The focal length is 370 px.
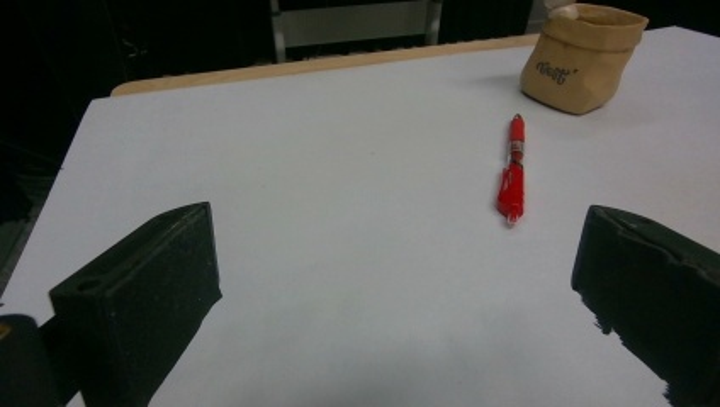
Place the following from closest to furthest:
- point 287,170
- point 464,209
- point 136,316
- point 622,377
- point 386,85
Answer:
point 136,316 → point 622,377 → point 464,209 → point 287,170 → point 386,85

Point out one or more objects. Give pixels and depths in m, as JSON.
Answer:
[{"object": "small tan pouch", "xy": [579, 56], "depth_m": 0.315}]

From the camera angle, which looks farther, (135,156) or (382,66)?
(382,66)

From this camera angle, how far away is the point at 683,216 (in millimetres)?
234

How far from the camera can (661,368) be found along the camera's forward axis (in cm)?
6.8

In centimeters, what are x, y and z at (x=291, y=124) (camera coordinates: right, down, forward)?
(-6.1, -7.0, 32.4)

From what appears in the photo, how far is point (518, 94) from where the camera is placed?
0.375 meters

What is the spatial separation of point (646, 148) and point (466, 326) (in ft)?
0.796

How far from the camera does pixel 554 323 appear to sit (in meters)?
0.175

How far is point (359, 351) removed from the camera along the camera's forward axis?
6.47 inches

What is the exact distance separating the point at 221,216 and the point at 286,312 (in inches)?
3.43

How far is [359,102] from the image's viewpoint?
358 millimetres

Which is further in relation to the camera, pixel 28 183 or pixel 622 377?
pixel 28 183

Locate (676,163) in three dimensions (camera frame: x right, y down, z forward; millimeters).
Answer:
(242, -31, 280)

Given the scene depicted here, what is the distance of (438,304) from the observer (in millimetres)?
183

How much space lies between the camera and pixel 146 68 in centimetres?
145.7

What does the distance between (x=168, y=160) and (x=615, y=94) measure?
42.8 cm

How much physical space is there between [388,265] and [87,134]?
0.943 feet
